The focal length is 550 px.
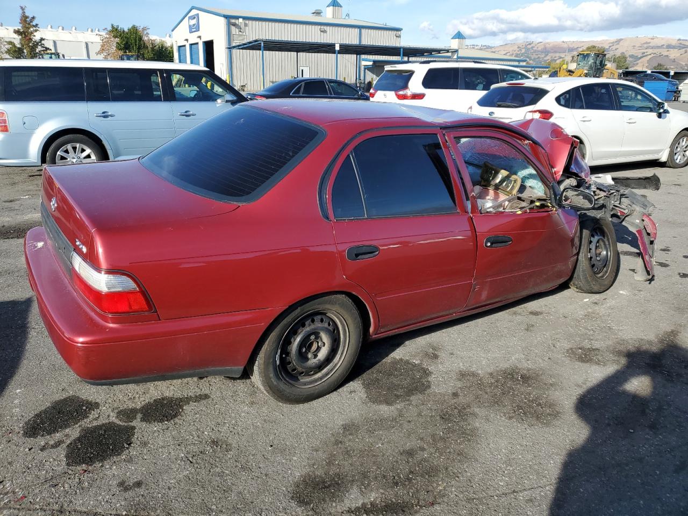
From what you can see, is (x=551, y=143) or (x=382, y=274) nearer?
(x=382, y=274)

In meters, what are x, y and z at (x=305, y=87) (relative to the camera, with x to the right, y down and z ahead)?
(-1.01, -4.47, 14.32)

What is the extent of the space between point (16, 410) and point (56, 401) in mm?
193

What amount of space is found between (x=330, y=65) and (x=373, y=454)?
3972 centimetres

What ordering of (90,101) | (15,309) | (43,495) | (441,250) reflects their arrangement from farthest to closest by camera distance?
(90,101) → (15,309) → (441,250) → (43,495)

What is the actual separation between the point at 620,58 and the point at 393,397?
80019 millimetres

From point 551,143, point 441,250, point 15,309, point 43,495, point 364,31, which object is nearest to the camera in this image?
point 43,495

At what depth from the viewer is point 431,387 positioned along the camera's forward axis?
11.1ft

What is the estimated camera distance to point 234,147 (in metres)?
3.25

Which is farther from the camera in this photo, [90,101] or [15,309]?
[90,101]

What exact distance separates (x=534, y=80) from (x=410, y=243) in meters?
8.12

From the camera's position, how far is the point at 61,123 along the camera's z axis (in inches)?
299

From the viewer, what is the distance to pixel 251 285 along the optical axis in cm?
265

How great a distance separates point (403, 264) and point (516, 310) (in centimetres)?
184

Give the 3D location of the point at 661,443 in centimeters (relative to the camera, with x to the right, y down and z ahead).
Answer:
(172, 100, 296)

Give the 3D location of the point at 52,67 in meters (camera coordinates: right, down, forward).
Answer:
(-4.06, -2.65, 7.61)

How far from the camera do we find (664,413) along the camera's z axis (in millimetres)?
3213

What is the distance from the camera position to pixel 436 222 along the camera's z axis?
3285 mm

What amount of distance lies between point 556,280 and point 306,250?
2460 millimetres

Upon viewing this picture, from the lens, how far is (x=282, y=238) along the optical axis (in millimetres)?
2715

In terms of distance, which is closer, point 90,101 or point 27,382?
point 27,382

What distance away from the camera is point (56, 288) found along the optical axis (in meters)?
2.79

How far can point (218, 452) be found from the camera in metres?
2.72
